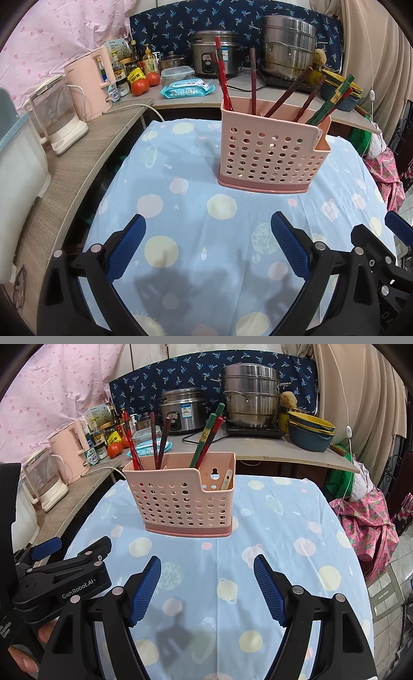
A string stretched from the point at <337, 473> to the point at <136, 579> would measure 933 mm.
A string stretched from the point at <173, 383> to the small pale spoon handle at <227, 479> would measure 964 mm.
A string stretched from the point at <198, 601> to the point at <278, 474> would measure 662 mm.
